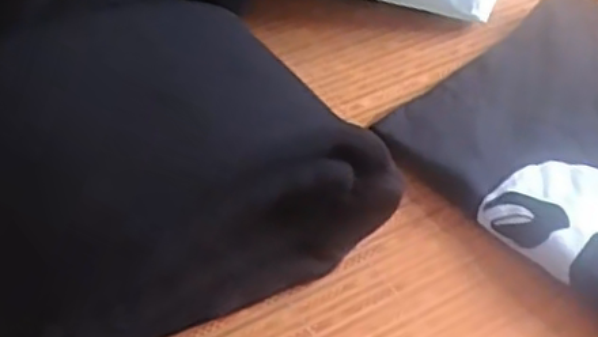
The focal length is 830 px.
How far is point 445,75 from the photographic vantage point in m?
0.656

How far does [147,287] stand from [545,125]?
31.1 centimetres

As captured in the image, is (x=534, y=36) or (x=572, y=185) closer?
(x=572, y=185)

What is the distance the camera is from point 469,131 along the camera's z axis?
0.602 m

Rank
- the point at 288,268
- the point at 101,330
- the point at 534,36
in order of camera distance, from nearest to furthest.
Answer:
the point at 101,330 < the point at 288,268 < the point at 534,36

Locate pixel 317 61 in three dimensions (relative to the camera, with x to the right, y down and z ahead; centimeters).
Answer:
(1.6, -8.6, 67.8)

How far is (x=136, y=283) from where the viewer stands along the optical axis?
0.440 metres

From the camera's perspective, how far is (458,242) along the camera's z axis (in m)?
0.547

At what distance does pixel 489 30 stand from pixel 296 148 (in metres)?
0.315

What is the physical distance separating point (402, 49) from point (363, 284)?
24.0 centimetres

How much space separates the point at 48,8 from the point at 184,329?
0.222 meters

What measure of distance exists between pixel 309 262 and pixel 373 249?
5.7 centimetres

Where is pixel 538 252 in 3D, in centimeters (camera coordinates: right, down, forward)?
(15.3, 5.3, 51.5)

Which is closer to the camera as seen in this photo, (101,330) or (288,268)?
(101,330)

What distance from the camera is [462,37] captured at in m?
0.693

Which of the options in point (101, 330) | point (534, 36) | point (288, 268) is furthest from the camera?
point (534, 36)

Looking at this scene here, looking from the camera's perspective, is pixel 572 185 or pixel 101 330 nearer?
pixel 101 330

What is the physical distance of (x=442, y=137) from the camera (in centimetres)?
59.9

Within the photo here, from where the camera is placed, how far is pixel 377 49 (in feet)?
2.274

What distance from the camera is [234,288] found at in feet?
1.638

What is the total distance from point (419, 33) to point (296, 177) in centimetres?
29.5

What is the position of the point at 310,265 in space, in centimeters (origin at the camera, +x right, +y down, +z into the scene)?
(0.8, 6.0, 51.5)

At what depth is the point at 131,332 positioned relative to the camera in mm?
470
